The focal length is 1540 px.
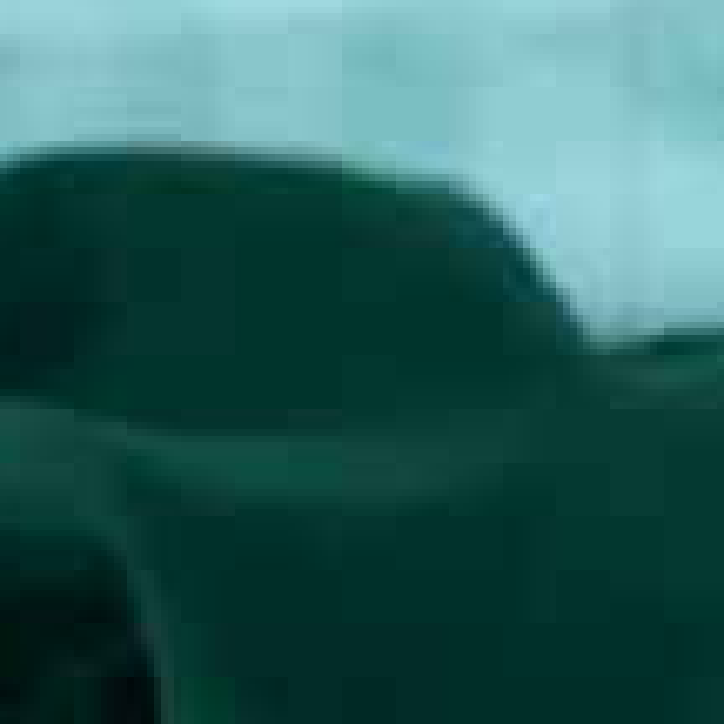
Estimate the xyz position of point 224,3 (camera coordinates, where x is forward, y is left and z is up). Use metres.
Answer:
(0.434, 0.038, 0.099)

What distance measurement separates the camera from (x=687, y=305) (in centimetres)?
37.3

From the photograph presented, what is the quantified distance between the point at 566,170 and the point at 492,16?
4.3cm

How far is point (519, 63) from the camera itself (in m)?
0.390

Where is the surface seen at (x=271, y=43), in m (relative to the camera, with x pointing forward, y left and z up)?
(0.427, 0.025, 0.086)

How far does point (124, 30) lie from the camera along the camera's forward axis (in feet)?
1.485

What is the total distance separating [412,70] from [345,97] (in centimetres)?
2.1

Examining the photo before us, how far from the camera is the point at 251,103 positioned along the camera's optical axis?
0.432 metres

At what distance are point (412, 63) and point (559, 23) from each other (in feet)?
0.137

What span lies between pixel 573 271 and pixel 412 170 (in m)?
0.053

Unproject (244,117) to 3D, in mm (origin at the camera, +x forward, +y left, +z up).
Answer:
(434, 33, 68)

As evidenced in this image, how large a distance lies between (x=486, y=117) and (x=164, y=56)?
104mm

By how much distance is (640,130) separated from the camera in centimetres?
37.5

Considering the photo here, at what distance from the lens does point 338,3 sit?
415 mm

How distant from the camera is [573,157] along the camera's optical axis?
1.262 feet

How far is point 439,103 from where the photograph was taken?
402 millimetres

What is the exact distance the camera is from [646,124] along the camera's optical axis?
14.74 inches
